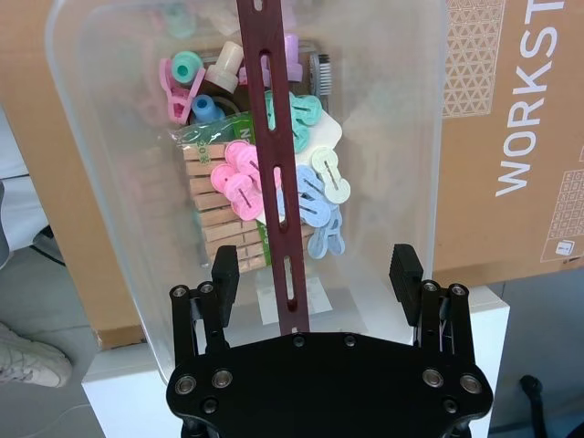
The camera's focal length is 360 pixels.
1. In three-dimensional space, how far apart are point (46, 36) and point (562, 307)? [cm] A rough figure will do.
Roughly 150 centimetres in a straight line.
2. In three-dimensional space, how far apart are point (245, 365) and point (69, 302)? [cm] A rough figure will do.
Roughly 100 centimetres in a straight line.
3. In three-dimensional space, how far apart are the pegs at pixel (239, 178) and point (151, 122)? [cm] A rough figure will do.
Roughly 10 centimetres in a straight line.
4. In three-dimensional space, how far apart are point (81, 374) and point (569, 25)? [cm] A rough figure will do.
Roughly 127 centimetres in a straight line.
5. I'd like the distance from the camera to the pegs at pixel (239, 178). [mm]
Estimated at 286 millimetres.
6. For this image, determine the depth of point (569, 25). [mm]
340 millimetres from the camera.
